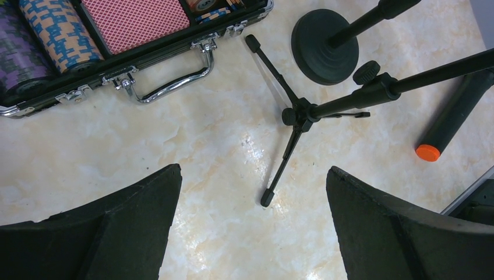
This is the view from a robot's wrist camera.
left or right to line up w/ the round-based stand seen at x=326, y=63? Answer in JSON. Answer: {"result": "right"}
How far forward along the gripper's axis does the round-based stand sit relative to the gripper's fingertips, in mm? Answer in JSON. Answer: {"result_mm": 228}
